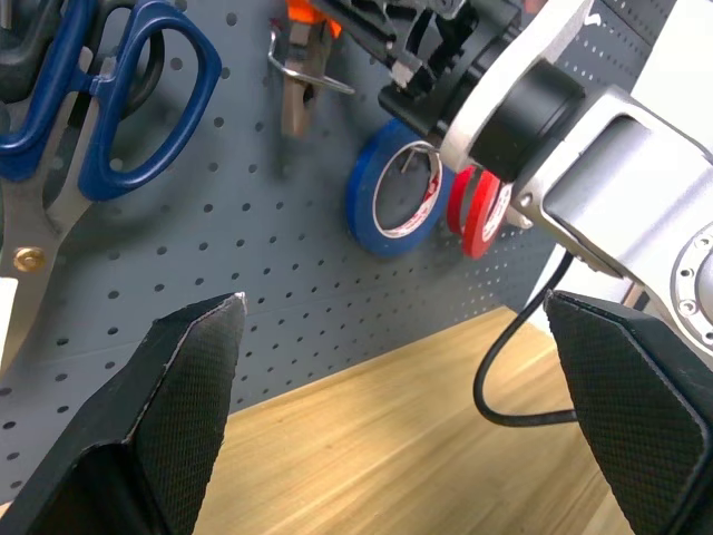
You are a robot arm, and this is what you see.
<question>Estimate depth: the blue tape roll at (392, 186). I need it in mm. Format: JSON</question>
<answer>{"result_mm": 330}</answer>
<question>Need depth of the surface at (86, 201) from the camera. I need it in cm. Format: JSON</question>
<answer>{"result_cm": 15.7}</answer>
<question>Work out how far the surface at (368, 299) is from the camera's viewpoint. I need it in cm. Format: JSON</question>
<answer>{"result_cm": 39.1}</answer>
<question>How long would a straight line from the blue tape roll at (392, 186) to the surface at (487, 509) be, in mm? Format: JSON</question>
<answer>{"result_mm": 258}</answer>
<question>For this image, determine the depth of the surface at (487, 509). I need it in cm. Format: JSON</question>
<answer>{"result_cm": 33.5}</answer>
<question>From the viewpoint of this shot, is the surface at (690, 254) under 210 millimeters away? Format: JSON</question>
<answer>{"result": true}</answer>
